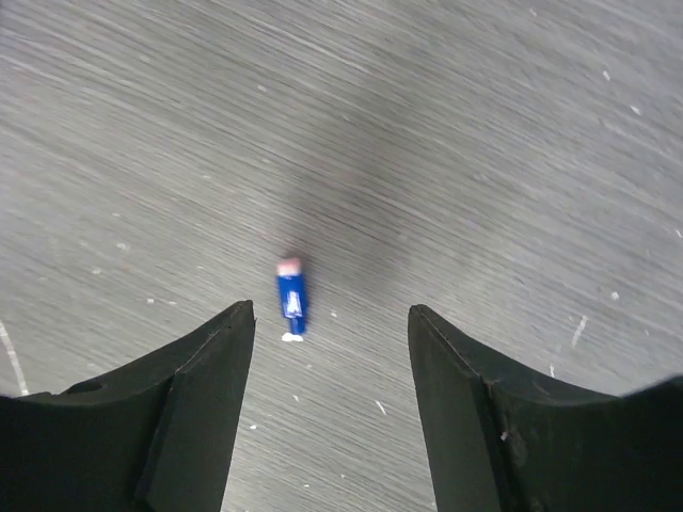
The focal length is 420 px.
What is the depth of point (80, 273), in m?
0.236
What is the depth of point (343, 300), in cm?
22.6
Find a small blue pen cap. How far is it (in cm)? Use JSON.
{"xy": [290, 271], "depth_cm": 21.8}
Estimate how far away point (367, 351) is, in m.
0.231
